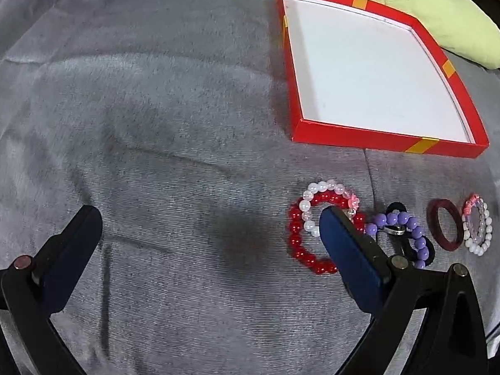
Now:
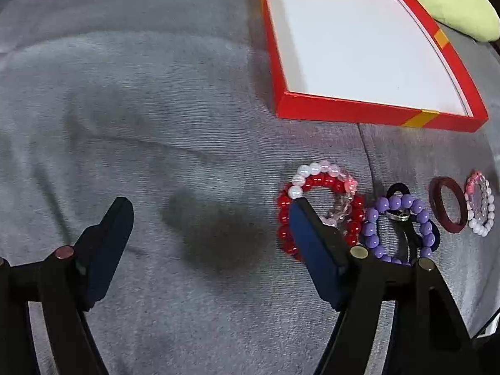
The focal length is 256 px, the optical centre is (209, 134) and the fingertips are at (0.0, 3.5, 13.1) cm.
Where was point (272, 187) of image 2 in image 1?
[285, 200]
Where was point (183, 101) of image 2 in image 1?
[210, 122]
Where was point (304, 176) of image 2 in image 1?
[313, 192]
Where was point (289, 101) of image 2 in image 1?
[304, 127]
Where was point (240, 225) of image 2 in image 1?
[256, 232]
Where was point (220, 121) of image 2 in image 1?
[243, 142]
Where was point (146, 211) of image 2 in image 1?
[175, 216]
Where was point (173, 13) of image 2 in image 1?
[202, 41]
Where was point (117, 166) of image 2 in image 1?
[150, 175]
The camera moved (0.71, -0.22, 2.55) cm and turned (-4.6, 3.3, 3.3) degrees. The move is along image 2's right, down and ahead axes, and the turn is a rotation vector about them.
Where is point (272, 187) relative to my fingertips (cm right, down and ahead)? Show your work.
In image 1: (285, 200)
Lens distortion: too large to triangulate
Estimated depth ≈ 15.5 cm
Right of the camera ≈ 4.0 cm
Down from the camera ≈ 3.3 cm
Offset = (right, down, depth) - fingertips = (4.0, 3.3, 15.5) - (0.0, 3.5, 13.1) = (4.0, -0.2, 2.4) cm
Between the fingers? no
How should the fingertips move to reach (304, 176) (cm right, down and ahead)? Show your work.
In image 1: (313, 192)
Lens distortion: too large to triangulate
Estimated depth ≈ 14.5 cm
Right of the camera ≈ 5.7 cm
Down from the camera ≈ 2.6 cm
Offset = (right, down, depth) - fingertips = (5.7, 2.6, 14.5) - (0.0, 3.5, 13.1) = (5.7, -0.9, 1.4) cm
Between the fingers? no
